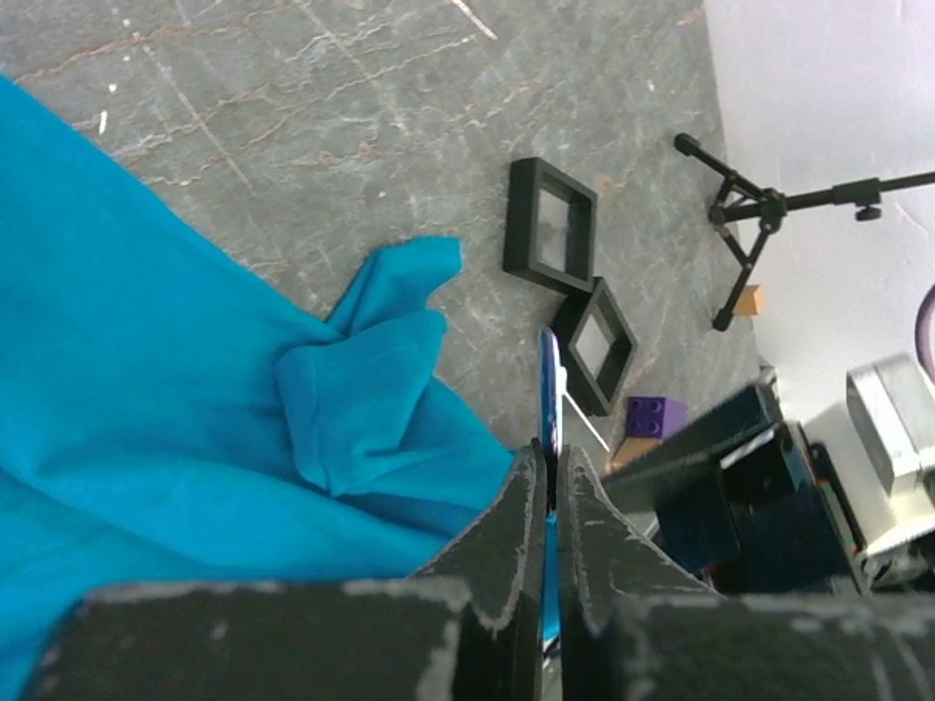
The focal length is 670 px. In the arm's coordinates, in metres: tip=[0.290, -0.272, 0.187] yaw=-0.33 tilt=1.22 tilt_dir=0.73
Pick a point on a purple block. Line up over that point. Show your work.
Purple block: pixel (659, 412)
Where the gripper would land: (198, 447)
Error right in the picture ≈ 0.330 m
Error up in the picture ≈ 0.018 m
Picture right, in the arm's axes = (cos(yaw), sin(yaw)) = (cos(-0.33), sin(-0.33)) = (0.946, -0.324)
Picture up, in the arm's axes = (-sin(yaw), cos(yaw)) = (0.324, 0.946)
Move = error right × picture right + error up × picture up = 0.330 × (0.946, -0.324) + 0.018 × (0.324, 0.946) = (0.318, -0.090) m
Target = tip + move = (0.290, -0.272) + (0.318, -0.090) = (0.608, -0.362) m
Length of the move = √(0.318² + (-0.090)²) = 0.330 m
Lined up to begin with (within 0.02 m)? 0.330 ≥ 0.02, so no
